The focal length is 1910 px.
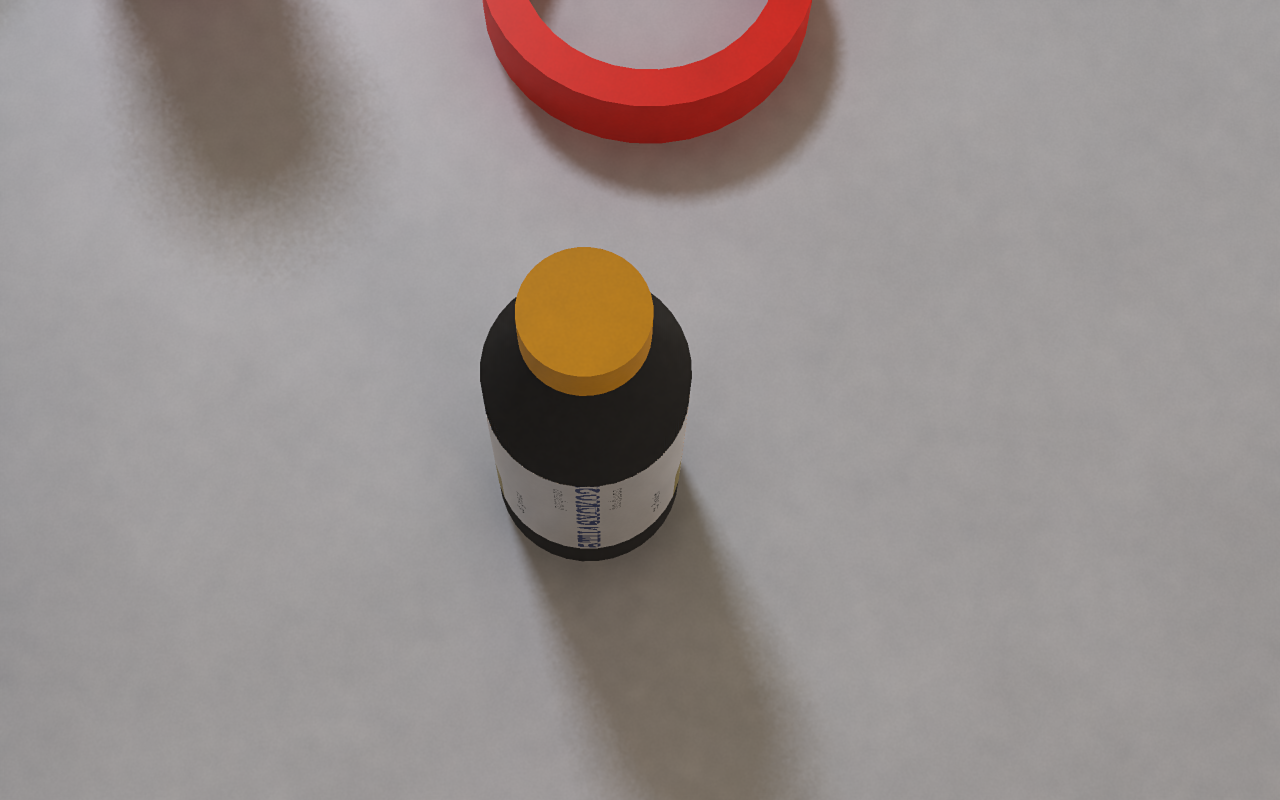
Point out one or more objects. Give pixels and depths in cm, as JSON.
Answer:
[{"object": "bottle", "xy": [586, 405], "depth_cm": 42.5}]

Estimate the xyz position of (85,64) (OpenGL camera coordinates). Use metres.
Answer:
(-0.166, 0.100, -0.569)

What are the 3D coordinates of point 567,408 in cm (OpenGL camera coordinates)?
(-1.6, -0.2, -42.6)

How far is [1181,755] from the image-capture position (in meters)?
0.510

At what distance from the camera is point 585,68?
54.5 centimetres

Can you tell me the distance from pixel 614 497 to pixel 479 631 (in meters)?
0.076

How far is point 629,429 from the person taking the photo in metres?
0.434

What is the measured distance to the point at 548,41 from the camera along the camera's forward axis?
548 millimetres

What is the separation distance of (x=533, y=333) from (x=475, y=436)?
0.425 ft

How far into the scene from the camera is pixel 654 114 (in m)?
0.547

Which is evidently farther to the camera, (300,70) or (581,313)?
(300,70)

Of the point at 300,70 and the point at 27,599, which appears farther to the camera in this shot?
the point at 300,70

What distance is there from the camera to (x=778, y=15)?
0.551 meters

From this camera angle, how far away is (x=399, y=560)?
1.717 feet

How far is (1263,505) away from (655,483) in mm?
180

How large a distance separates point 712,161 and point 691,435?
3.35 inches

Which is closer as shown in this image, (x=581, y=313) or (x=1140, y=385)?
(x=581, y=313)

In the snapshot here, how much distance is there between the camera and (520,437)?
0.439 meters
